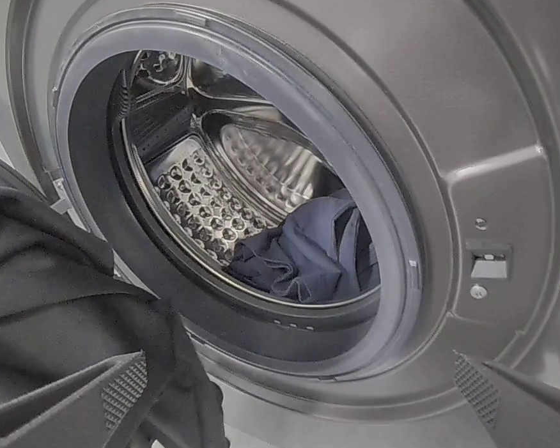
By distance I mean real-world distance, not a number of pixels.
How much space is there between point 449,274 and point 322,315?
199 mm

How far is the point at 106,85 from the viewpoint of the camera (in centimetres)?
24.4

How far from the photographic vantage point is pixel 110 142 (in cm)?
31.6

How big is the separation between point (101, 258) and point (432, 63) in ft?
0.706

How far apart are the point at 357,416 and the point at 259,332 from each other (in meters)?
0.134

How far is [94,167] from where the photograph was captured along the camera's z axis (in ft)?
0.990

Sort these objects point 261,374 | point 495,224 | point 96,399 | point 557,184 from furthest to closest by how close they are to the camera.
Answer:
point 261,374, point 495,224, point 557,184, point 96,399

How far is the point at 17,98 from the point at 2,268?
21.5cm

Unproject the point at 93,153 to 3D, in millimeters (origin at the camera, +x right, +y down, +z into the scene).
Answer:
(-180, -65, 291)

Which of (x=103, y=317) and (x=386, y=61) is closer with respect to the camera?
(x=386, y=61)

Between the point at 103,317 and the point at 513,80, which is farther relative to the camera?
the point at 103,317

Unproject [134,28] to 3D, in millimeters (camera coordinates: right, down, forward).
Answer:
(-78, -102, 150)

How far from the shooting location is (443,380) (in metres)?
0.210

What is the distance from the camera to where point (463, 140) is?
0.117 meters

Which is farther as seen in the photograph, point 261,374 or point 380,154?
point 261,374

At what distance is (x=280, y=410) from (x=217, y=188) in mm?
381

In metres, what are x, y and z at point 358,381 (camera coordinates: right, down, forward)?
(0.064, 0.131, 0.260)

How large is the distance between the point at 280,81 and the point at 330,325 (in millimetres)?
255

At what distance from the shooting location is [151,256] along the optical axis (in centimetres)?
37.5

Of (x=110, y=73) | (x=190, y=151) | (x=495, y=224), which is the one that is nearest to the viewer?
(x=495, y=224)

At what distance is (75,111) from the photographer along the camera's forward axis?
0.231 metres

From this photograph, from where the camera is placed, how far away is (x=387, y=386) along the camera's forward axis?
9.67 inches

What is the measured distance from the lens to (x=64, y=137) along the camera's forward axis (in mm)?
250
